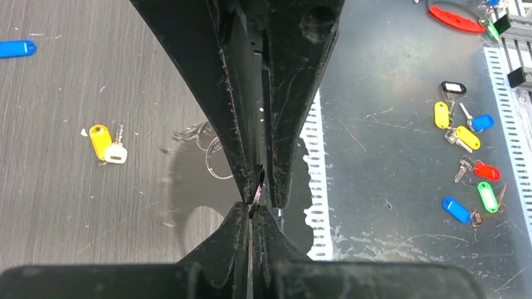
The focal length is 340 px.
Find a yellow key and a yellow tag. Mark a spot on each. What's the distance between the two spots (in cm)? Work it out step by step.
Yellow key: at (466, 136), depth ≈ 54.4 cm
Yellow tag: at (441, 112), depth ≈ 54.8 cm
Difference across the image ≈ 5.6 cm
Depth difference = 54.8 − 54.4 = 0.4 cm
Total distance = √(difference across the image² + depth difference²) = √(5.6² + 0.4²) = 5.6 cm
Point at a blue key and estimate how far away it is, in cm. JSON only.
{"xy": [7, 49], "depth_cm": 42.5}
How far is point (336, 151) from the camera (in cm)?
48.9
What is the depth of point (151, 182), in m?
0.421
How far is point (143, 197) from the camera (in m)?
0.414
